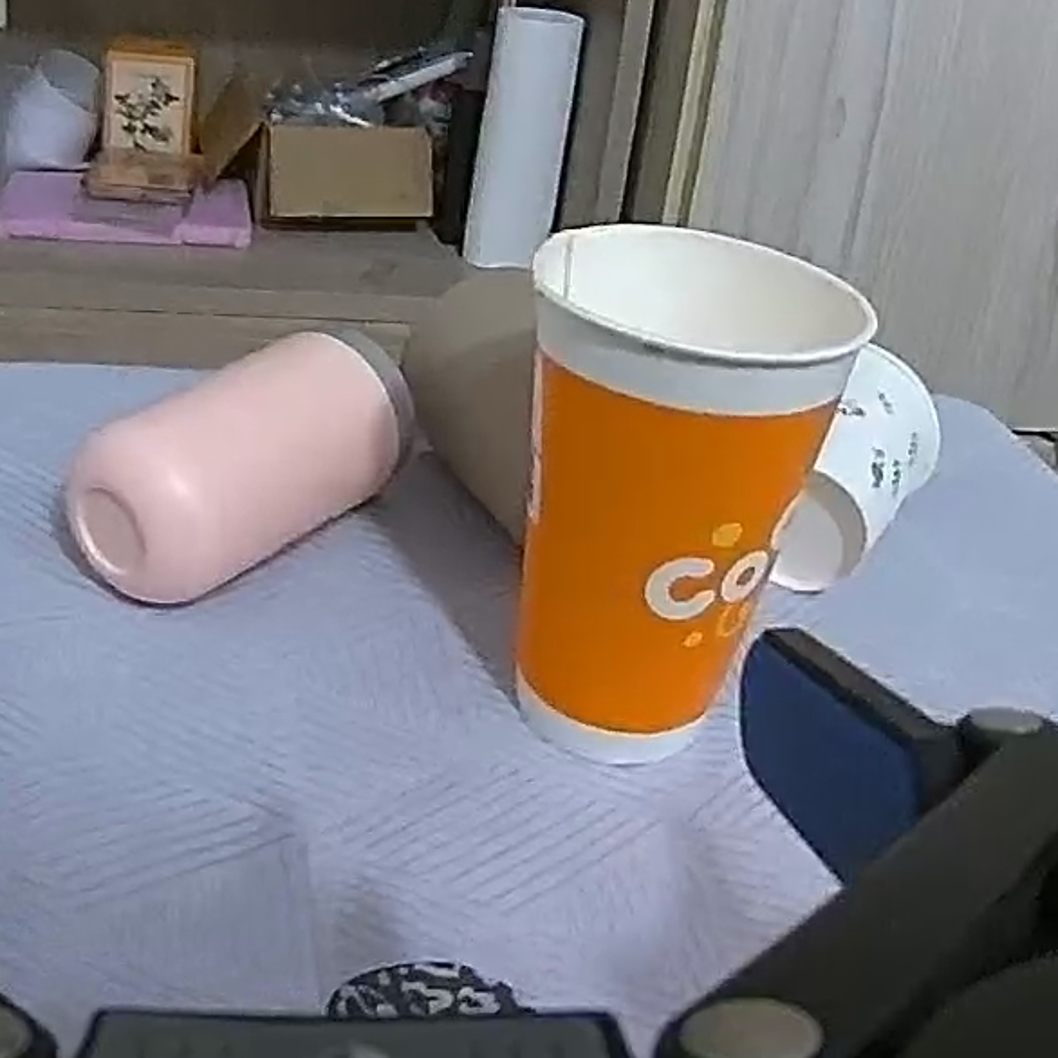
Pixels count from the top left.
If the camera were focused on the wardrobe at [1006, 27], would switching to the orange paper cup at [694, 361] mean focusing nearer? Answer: yes
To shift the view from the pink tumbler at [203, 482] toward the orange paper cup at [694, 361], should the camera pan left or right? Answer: right
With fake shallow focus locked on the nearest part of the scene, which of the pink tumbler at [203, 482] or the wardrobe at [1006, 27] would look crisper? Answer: the pink tumbler
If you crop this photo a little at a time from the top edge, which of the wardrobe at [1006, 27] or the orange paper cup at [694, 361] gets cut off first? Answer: the wardrobe
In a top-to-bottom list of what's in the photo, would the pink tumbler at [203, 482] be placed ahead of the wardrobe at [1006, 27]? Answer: no
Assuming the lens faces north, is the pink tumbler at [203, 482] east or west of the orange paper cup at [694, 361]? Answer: west
